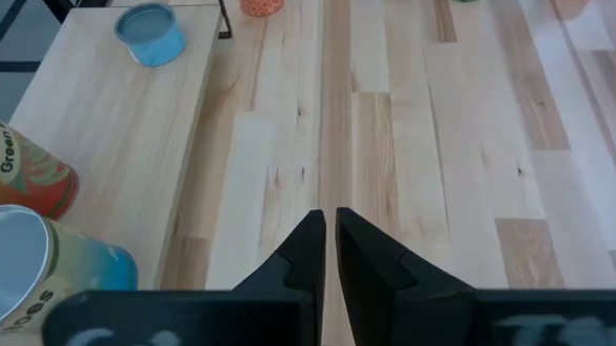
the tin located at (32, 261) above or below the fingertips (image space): below
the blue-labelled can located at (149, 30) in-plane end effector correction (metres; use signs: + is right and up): -0.169, 0.067
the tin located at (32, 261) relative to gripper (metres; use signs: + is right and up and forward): -0.154, -0.057, 0.056
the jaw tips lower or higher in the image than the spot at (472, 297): higher
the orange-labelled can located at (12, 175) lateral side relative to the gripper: left
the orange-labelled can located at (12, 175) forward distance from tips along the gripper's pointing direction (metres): 0.127
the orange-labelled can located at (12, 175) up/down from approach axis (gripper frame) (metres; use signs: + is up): -0.034
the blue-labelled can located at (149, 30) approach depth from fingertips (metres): 0.289
